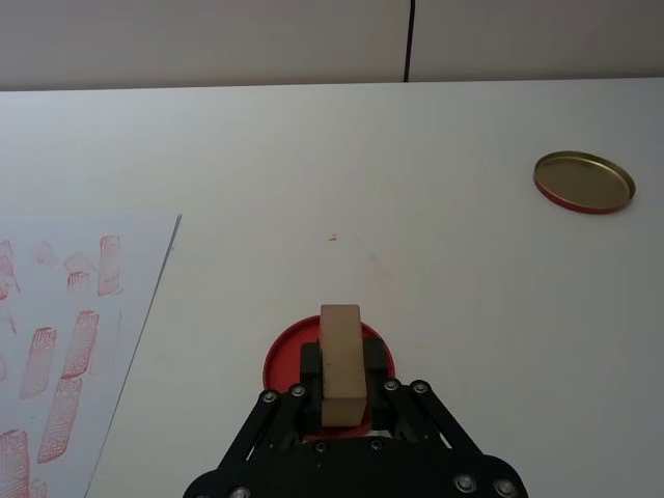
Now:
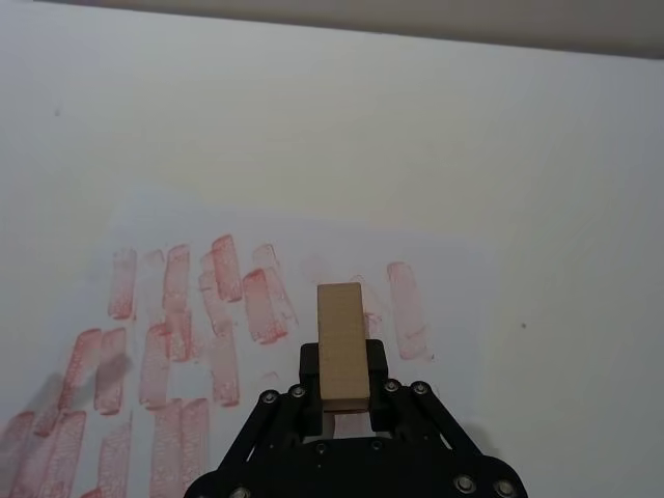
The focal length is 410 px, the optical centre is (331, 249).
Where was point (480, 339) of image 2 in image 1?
[159, 271]
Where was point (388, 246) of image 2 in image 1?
[103, 228]
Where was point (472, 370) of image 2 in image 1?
[149, 291]
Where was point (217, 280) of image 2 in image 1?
out of view
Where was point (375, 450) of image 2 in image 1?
on the gripper
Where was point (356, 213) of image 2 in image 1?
[83, 212]
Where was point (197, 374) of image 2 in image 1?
out of view
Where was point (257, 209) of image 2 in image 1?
out of view
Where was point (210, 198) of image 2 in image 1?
out of view
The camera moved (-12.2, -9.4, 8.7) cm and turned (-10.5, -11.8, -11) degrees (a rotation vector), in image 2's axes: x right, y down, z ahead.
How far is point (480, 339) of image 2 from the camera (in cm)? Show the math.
Same point in image 1: (159, 271)
Lens distortion: small
Without the rotation = (159, 271) rotated by (10.5, 11.8, 11) degrees = (256, 173)
Disparity in x = 256 − 480 = -224 px
Pixels from centre = 256 − 331 = -75 px
Depth = (focal length × move right − pixels from centre × move ahead) / disparity = (410 × (-12.2) − (-75) × 8.7) / (-224) = (-5002 − (-652.5)) / (-224) = -4349.5 / (-224) = 19.4 cm
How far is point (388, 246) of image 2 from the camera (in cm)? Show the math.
Same point in image 1: (103, 228)
Lens distortion: small
Without the rotation = (103, 228) rotated by (10.5, 11.8, 11) degrees = (212, 123)
Disparity in x = 212 − 388 = -176 px
Pixels from centre = 212 − 331 = -119 px
Depth = (focal length × move right − pixels from centre × move ahead) / disparity = (410 × (-12.2) − (-119) × 8.7) / (-176) = (-5002 − (-1035.3)) / (-176) = -3966.7 / (-176) = 22.5 cm
